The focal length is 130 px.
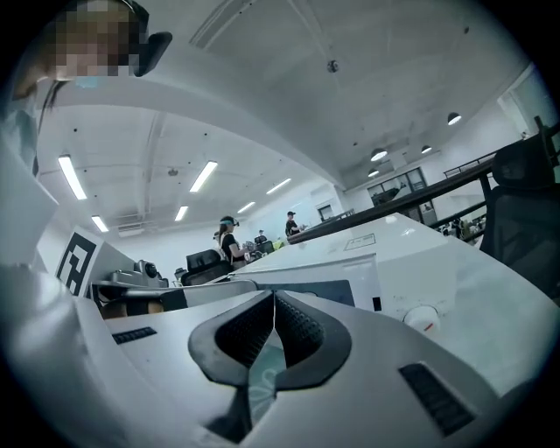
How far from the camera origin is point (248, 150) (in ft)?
10.59

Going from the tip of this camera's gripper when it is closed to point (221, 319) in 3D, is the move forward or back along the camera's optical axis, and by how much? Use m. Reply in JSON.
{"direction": "back", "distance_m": 0.046}

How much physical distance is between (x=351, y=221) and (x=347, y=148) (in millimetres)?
4044

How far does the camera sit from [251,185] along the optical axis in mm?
4906

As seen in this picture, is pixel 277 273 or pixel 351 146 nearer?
pixel 277 273

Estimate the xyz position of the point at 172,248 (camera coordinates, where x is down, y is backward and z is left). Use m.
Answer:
(0.956, -4.389, 4.190)

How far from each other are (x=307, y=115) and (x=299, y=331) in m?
3.25

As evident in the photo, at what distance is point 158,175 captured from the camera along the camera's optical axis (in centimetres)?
265.8

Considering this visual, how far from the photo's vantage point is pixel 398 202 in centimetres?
65.6

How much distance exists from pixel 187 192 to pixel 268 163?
284.2cm

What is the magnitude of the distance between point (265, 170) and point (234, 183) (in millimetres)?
1198

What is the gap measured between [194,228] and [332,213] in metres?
5.86

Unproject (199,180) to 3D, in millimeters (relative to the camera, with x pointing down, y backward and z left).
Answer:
(-991, -2633, 1785)

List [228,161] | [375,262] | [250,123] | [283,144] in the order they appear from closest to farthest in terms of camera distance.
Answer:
[375,262] → [250,123] → [283,144] → [228,161]

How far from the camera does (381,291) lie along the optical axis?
4.99 inches

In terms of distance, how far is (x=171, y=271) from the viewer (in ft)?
13.34

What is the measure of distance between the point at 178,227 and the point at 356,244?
20.761 feet

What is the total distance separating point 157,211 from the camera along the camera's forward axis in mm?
3960

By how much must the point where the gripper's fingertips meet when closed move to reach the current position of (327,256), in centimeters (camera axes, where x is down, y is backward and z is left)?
(-0.5, -8.1, -8.0)

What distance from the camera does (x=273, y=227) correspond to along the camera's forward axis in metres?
5.56

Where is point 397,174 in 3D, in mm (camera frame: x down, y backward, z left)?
(-2115, -4258, -4999)

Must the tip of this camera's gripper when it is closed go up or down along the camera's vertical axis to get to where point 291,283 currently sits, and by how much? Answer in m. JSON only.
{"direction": "down", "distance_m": 0.048}

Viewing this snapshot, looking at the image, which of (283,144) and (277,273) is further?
(283,144)

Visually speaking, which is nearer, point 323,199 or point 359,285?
point 359,285

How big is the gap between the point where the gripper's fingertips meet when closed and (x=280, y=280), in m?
0.14

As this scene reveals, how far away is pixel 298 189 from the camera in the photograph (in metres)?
5.35

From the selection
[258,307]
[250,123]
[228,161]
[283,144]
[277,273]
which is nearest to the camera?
[258,307]
